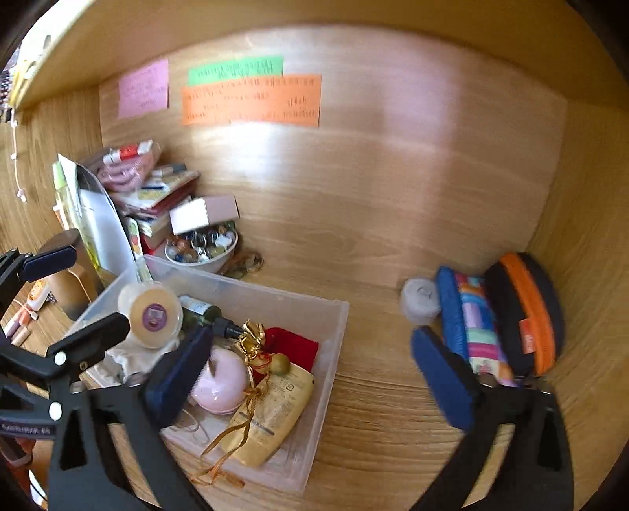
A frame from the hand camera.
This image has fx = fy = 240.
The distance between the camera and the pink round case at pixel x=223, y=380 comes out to 18 cm.
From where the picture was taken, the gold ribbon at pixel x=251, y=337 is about 21 cm away.
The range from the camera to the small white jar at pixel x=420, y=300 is 29 cm.
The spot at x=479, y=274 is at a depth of 29 cm.
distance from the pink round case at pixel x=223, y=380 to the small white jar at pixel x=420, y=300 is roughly 25 cm
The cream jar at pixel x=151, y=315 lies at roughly 20 cm from the camera.
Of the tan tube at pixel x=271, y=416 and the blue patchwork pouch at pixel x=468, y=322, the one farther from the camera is the blue patchwork pouch.
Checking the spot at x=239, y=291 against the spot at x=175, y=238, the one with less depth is the spot at x=239, y=291.
